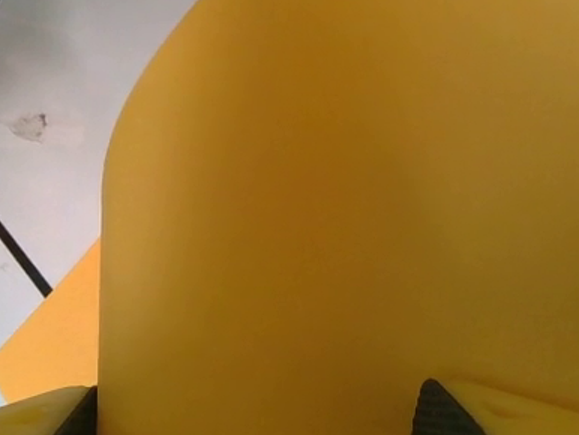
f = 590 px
Q: How far is the spot at (305, 291) away from the spot at (471, 227)? [inches]
A: ~1.2 inches.
Q: The spot at (126, 41) closer than 11 inches to the lens?
A: Yes.
Q: What's the spatial distance between the spot at (546, 156) and the spot at (126, 41)? [inches]
A: ~3.6 inches.
Q: What is the depth value of the spot at (471, 227)? [inches]
A: ~3.6 inches.
Q: i need the depth for the spot at (305, 291)
[inches]
A: ~4.1 inches.
